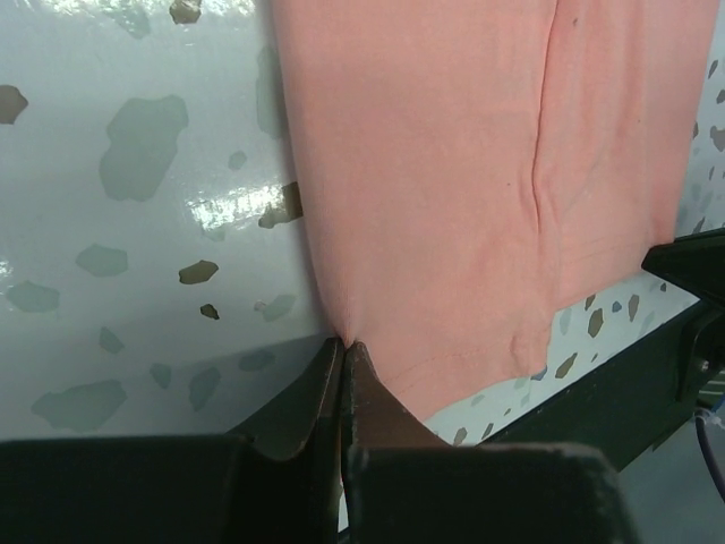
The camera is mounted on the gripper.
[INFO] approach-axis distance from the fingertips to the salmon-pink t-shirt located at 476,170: 5.0 cm
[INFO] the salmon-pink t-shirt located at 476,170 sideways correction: 4.6 cm to the right
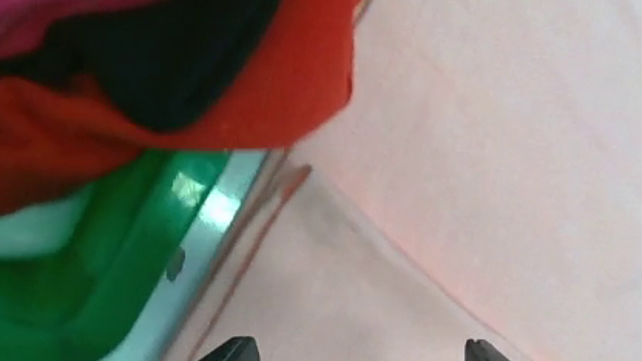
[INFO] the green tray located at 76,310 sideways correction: 5.8 cm to the left
